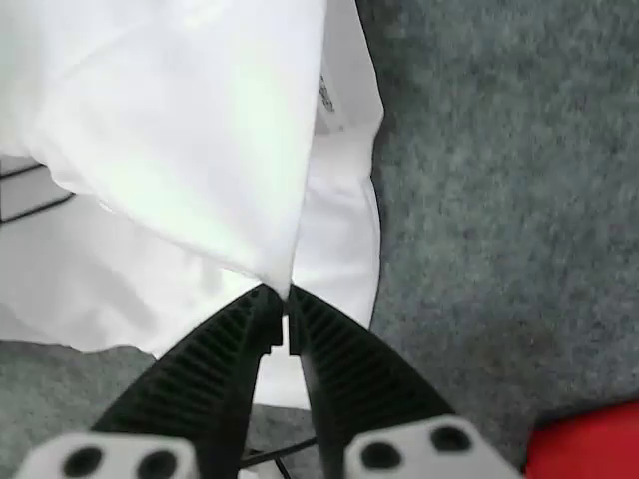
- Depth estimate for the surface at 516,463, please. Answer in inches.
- 11.2 inches
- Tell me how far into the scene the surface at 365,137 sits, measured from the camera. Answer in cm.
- 20.7 centimeters
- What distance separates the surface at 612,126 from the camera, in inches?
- 7.9 inches
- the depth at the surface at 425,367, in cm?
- 25.8 centimeters
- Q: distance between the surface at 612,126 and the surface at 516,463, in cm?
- 20.9 centimeters
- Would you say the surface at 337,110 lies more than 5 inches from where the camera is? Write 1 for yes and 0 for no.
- 1
